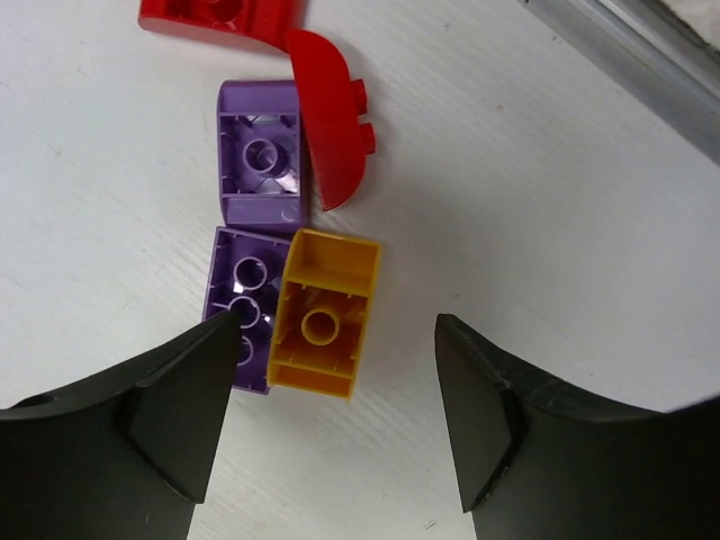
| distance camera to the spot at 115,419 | 2.9 inches |
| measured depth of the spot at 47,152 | 7.5 inches |
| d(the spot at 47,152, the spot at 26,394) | 4.5 inches |
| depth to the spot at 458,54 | 7.0 inches |
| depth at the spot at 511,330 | 7.6 inches |
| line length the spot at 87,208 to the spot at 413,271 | 5.8 inches |
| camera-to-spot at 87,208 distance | 7.6 inches |
